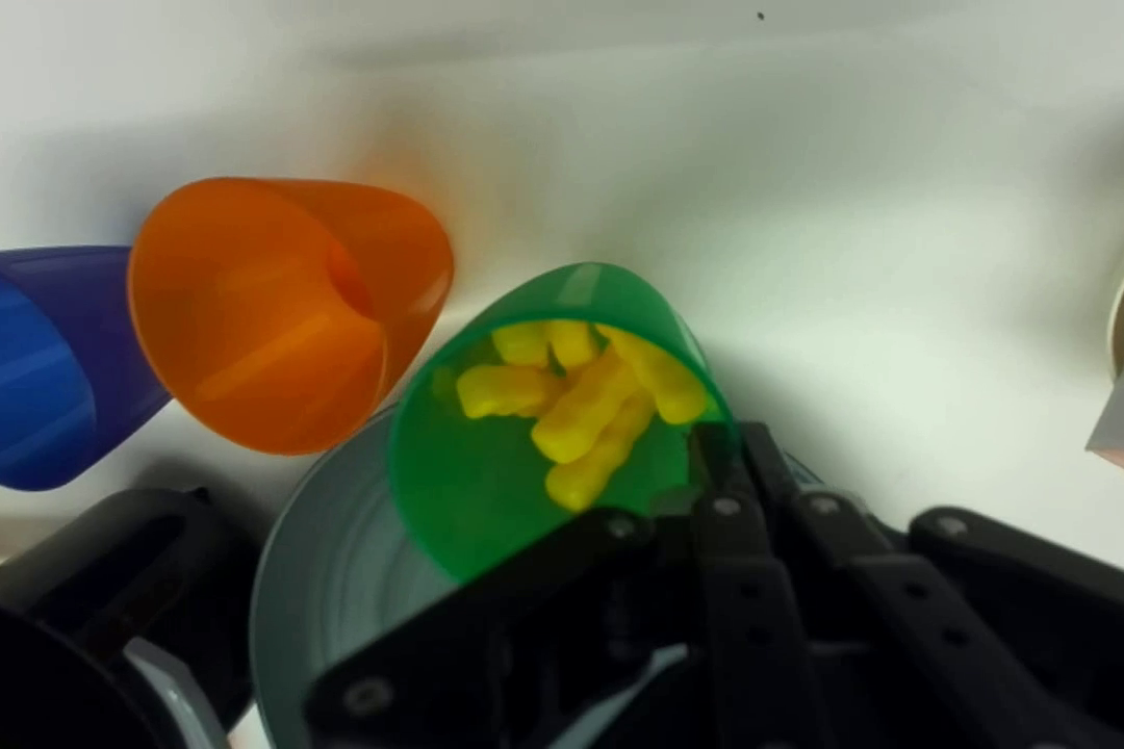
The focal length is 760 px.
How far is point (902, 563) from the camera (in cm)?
10.4
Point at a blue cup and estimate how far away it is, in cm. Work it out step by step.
Pixel: (10, 363)
Endpoints: (33, 248), (48, 490)
Span in pixels = sqrt((48 - 33)^2 + (490 - 248)^2) = 242 px
True span ≈ 8.1 cm
Depth = focal length * true span / span in pixels = 760 * 8.1 / 242 = 25.4 cm
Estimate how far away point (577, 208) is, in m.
0.260
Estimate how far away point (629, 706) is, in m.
0.088
